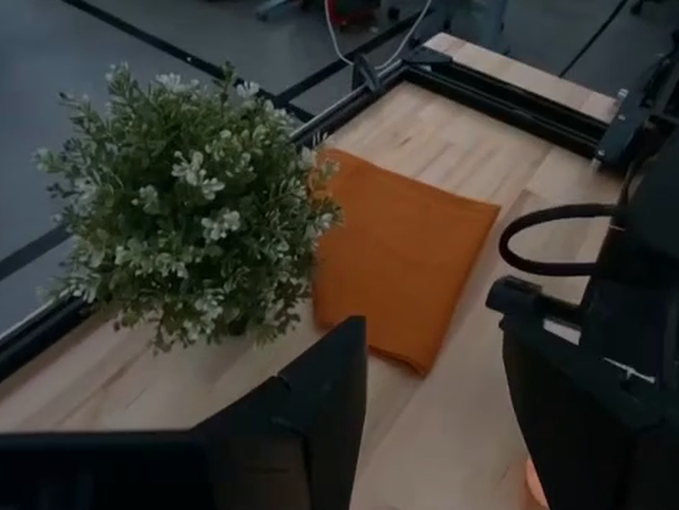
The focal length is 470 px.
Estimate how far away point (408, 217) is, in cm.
52.1
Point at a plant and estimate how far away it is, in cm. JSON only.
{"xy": [198, 214], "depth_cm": 27.1}
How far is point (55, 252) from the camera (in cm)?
151.1
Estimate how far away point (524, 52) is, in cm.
276.1
